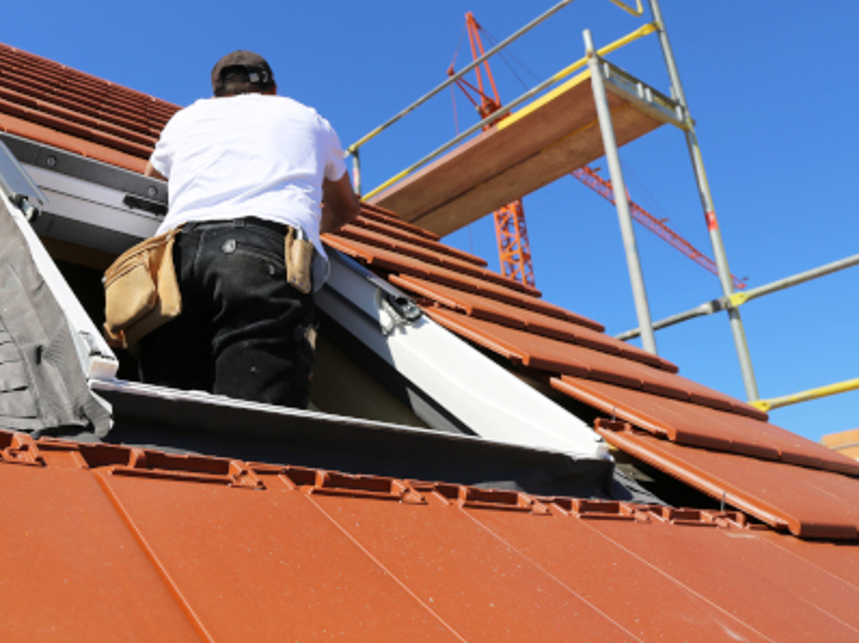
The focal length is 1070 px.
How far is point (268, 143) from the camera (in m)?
3.245
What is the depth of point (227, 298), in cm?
288.4
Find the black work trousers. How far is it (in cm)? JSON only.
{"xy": [236, 318], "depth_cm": 290.3}
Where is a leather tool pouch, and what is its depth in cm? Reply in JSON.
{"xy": [141, 290], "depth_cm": 291.2}
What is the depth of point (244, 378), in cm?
280.7
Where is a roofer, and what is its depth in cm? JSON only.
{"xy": [244, 236], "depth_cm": 298.1}
